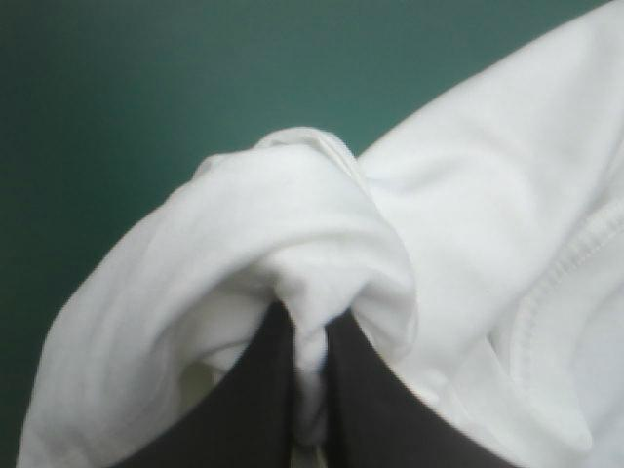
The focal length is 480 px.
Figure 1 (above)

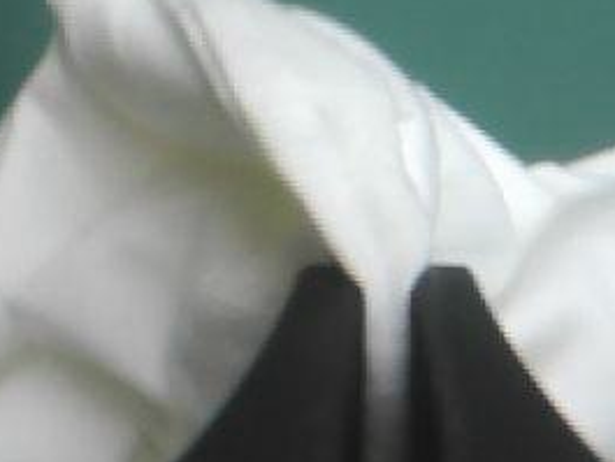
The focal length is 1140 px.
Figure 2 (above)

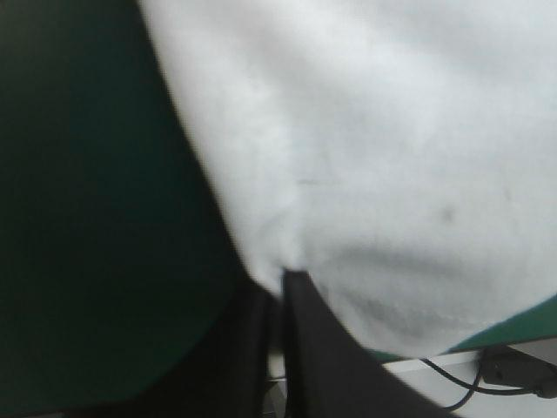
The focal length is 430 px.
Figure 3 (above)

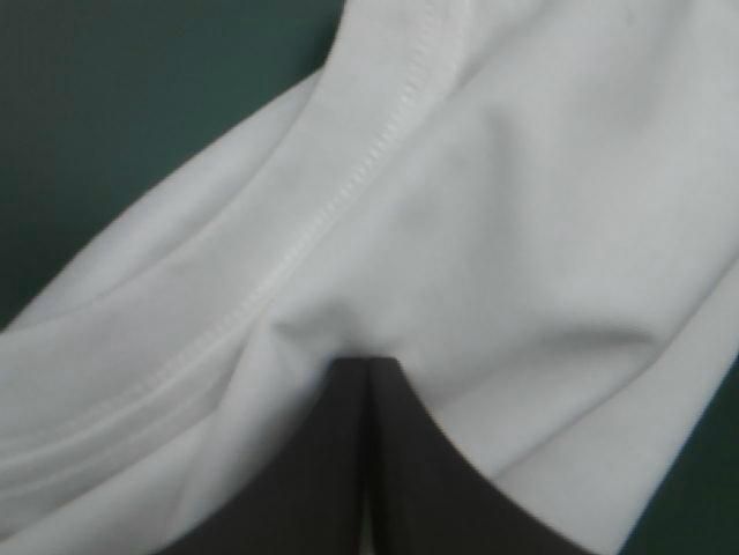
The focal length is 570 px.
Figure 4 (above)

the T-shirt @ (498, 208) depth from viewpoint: 12.3 centimeters
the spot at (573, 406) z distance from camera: 13.0 centimeters
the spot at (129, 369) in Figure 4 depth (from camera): 10.3 centimeters
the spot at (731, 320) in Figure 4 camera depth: 15.1 centimeters
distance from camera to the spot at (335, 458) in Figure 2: 8.5 centimeters
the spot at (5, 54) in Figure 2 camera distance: 26.1 centimeters
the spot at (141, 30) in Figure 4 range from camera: 11.4 centimeters
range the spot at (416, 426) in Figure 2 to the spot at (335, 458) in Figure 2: 1.9 centimeters
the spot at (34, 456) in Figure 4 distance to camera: 9.8 centimeters
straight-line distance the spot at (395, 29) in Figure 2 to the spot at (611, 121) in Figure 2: 5.6 centimeters
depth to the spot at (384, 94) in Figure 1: 19.8 centimeters
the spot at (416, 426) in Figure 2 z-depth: 10.3 centimeters
